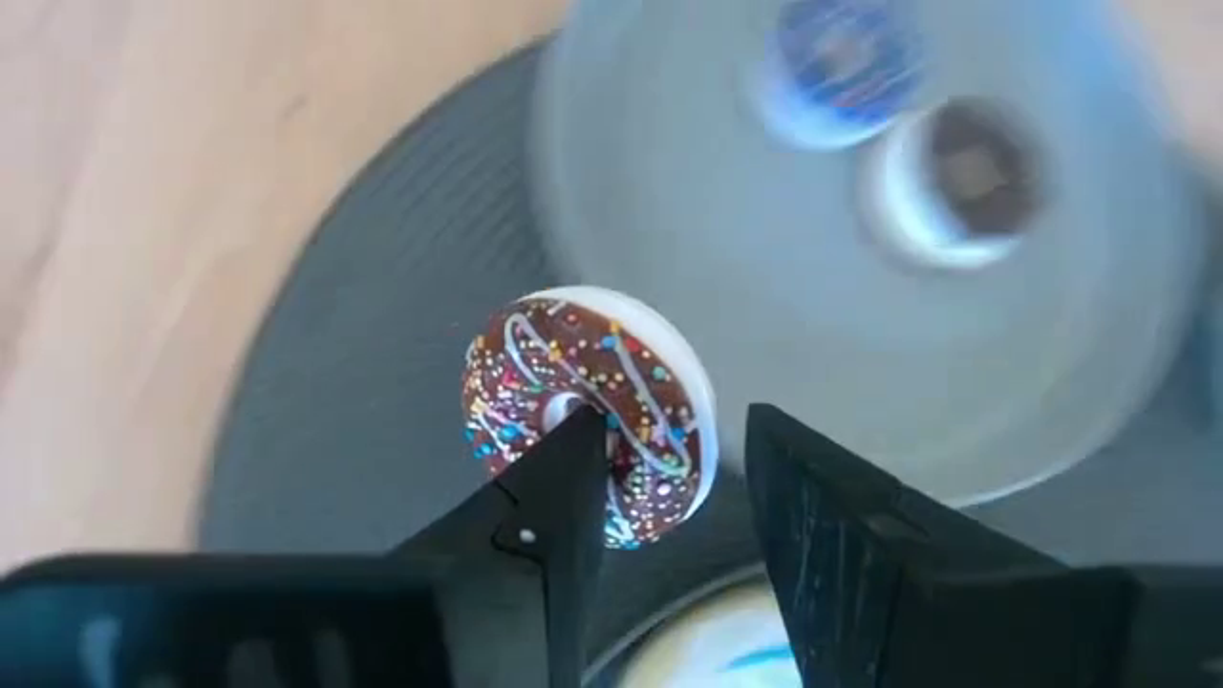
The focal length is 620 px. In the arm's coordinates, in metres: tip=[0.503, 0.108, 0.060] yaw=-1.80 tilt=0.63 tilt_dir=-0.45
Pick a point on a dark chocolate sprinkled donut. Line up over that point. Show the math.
Dark chocolate sprinkled donut: pixel (644, 415)
Where the gripper would land: (673, 450)
Offset right in the image: about -0.007 m
Offset up in the image: about 0.004 m
Image right, in the arm's axes = (cos(yaw), sin(yaw)) = (cos(-1.80), sin(-1.80)) = (-0.227, -0.974)
Image up, in the arm's axes = (-sin(yaw), cos(yaw)) = (0.974, -0.227)
Move = offset right * image right + offset up * image up = -0.007 * (-0.227, -0.974) + 0.004 * (0.974, -0.227) = (0.005, 0.006) m
Target = tip + move = (0.503, 0.108) + (0.005, 0.006) = (0.508, 0.114) m
Distance to move = sqrt(0.005^2 + 0.006^2) = 0.008 m
Lined up to begin with (within 0.02 m)? 0.008 < 0.02, so yes
